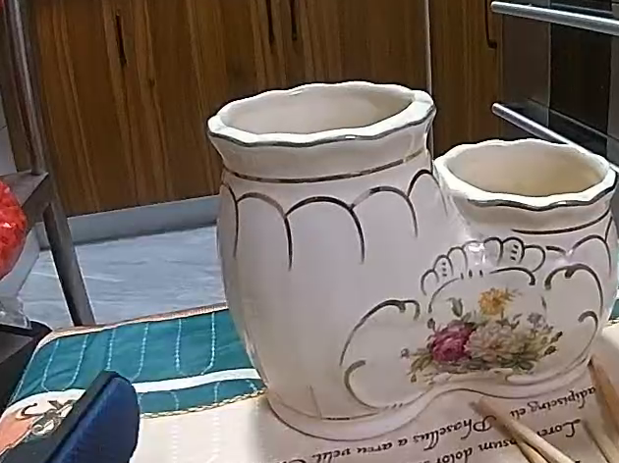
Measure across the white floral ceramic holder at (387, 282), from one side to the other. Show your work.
Physical size: about 13.1 cm
Edge pixels: (406, 88), (433, 399)
Size in the image = sqrt((433 - 406)^2 + (399 - 88)^2) = 312 px
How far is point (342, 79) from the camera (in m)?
1.630
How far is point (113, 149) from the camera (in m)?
1.534
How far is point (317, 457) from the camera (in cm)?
23.2
